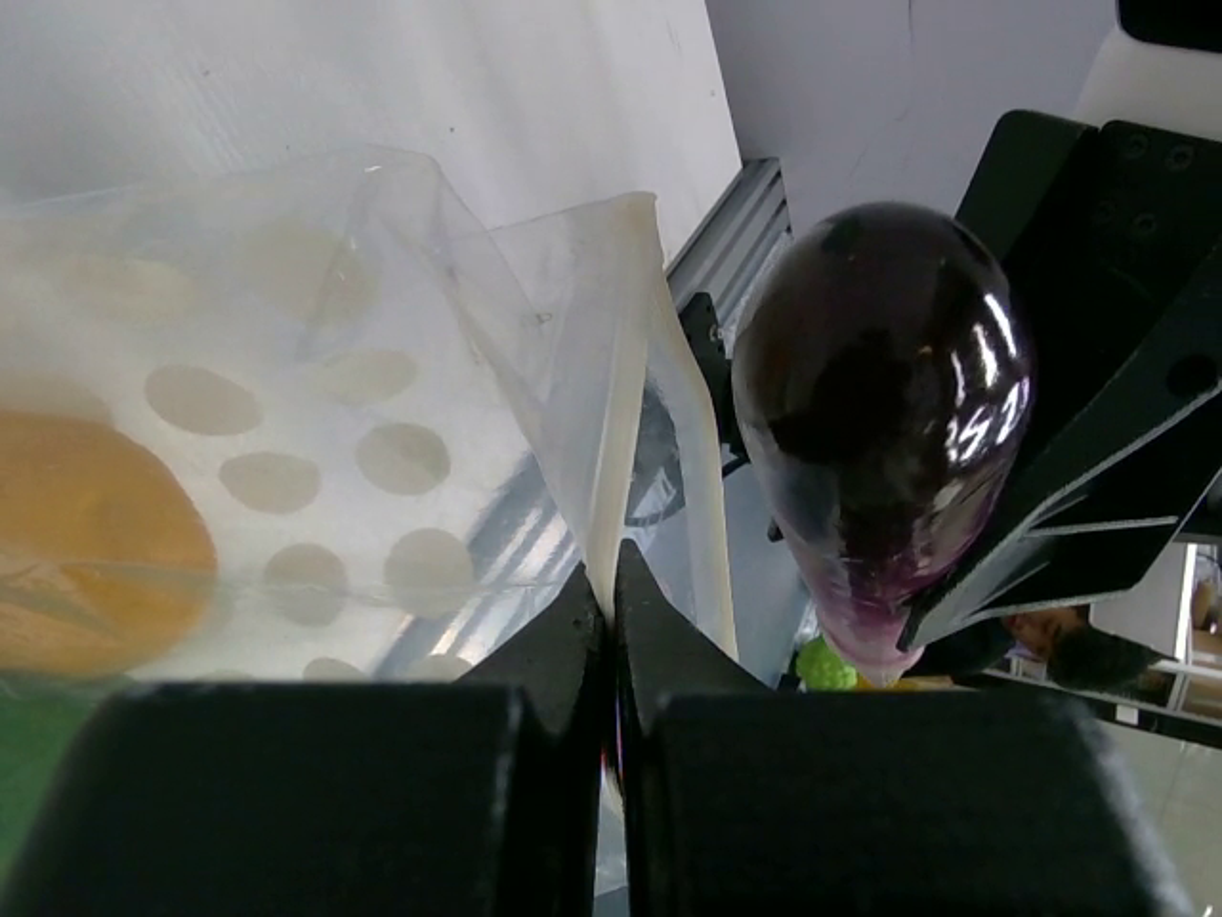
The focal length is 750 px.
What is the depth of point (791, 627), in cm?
91.0
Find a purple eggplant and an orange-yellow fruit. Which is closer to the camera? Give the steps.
Purple eggplant: at (884, 358), depth ≈ 10.6 cm
Orange-yellow fruit: at (107, 554), depth ≈ 25.1 cm
Depths: 10.6 < 25.1
Closer to the camera: purple eggplant
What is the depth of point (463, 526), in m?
0.398
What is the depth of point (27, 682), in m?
0.238
